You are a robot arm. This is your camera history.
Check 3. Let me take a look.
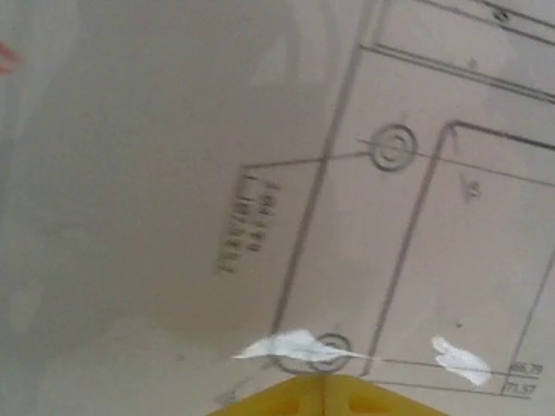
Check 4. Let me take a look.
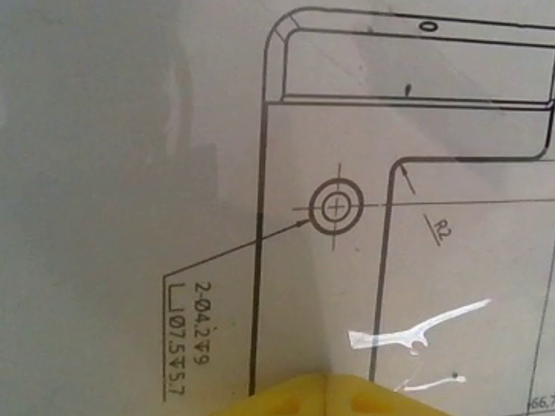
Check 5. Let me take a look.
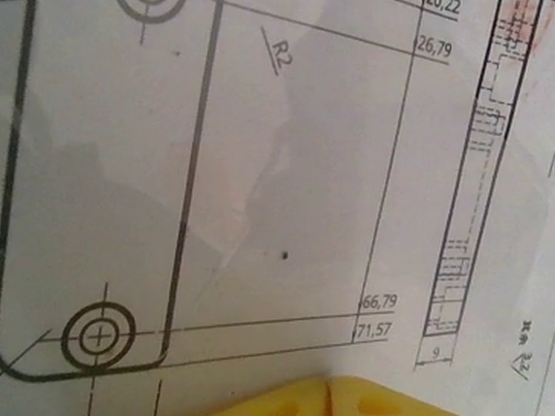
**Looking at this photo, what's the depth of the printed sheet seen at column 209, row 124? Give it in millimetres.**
I'd say 73 mm.

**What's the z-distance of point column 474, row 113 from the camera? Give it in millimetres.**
97 mm.

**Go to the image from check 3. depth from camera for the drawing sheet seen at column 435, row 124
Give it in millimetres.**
Its depth is about 102 mm.

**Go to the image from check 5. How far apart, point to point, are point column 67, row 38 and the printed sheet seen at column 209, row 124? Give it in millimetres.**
It comes to 19 mm.

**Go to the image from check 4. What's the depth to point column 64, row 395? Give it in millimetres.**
That's 90 mm.

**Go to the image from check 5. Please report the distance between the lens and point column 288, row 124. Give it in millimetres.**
79 mm.

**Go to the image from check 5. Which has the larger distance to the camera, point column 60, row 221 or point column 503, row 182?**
Probably point column 503, row 182.

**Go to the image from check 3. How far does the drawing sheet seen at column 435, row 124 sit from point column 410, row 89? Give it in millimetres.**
Looks like 8 mm.

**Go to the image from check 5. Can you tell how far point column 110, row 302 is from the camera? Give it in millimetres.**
I'd say 73 mm.

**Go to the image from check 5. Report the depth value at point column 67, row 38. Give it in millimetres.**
Close to 63 mm.

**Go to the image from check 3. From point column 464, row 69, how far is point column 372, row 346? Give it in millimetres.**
Roughly 55 mm in a straight line.

